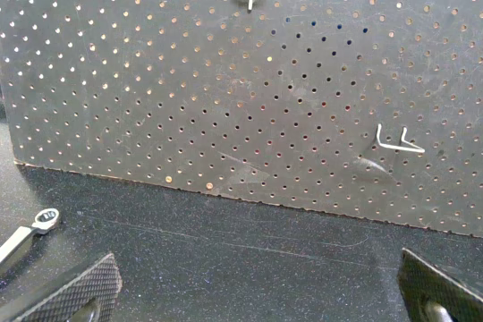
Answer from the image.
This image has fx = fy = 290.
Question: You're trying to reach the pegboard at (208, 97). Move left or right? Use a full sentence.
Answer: From the hand's current position, the pegboard at (208, 97) is to the left.

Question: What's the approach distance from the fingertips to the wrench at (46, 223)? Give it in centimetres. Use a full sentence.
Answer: Moving straight along its axis, the tool tip reaches the level of the wrench at (46, 223) after 14.7 cm.

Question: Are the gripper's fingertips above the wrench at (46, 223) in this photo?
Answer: No.

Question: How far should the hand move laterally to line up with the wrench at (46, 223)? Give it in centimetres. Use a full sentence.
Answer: To line the gripper up with the wrench at (46, 223), it needs to move 21.8 cm left.

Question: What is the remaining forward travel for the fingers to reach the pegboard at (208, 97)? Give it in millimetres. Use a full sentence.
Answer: Counting only the direction the gripper points, the pegboard at (208, 97) is ahead of the jaw tips by 246 mm.

